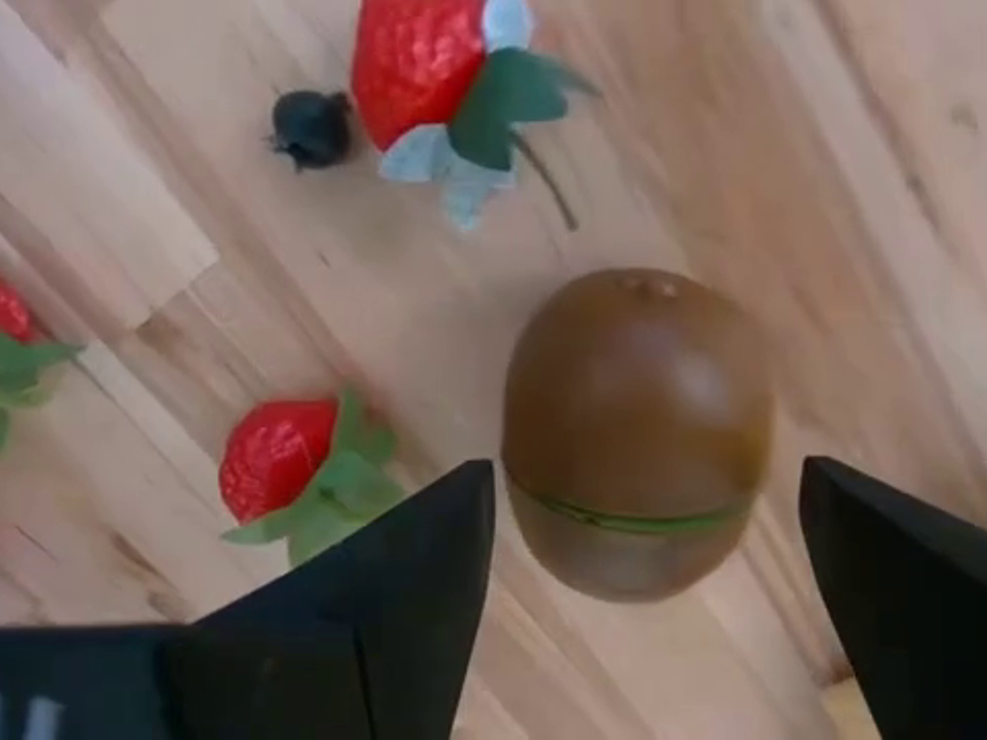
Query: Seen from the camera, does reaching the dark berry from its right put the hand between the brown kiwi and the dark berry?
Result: Yes
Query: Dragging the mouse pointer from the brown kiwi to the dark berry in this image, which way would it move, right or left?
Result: Left
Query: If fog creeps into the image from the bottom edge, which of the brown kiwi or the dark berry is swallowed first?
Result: The brown kiwi
